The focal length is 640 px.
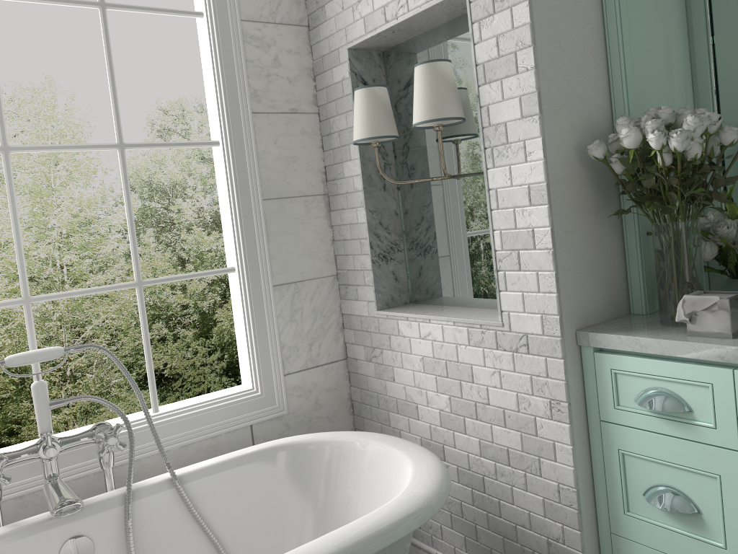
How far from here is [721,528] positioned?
1.68m

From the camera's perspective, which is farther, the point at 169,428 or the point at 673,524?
the point at 169,428

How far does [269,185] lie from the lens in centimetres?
271

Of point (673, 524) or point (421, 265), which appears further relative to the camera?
point (421, 265)

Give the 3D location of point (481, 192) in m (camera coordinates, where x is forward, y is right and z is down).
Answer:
(2.36, 0.42, -0.21)

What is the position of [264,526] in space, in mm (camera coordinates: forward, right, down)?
(2288, -376, 989)

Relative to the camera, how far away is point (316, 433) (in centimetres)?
244

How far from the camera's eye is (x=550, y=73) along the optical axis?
192 centimetres

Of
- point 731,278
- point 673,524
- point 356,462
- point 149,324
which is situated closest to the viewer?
point 673,524

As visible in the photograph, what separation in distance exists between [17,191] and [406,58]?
557 cm

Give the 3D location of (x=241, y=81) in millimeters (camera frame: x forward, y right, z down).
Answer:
(2638, -528, -697)

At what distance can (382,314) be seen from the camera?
265 cm

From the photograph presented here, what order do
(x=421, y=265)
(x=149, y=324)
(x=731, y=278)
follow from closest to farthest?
(x=731, y=278) → (x=421, y=265) → (x=149, y=324)

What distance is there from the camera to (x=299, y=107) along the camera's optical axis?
2.80 metres

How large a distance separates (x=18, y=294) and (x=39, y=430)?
5304mm

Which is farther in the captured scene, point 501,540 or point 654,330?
point 501,540

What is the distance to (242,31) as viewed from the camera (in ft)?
8.70

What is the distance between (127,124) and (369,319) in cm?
564

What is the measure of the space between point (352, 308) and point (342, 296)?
88mm

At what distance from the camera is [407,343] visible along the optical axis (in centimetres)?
253

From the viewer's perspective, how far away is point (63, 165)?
692 cm

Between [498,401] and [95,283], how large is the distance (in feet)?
19.8

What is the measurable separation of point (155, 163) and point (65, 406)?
2.88m
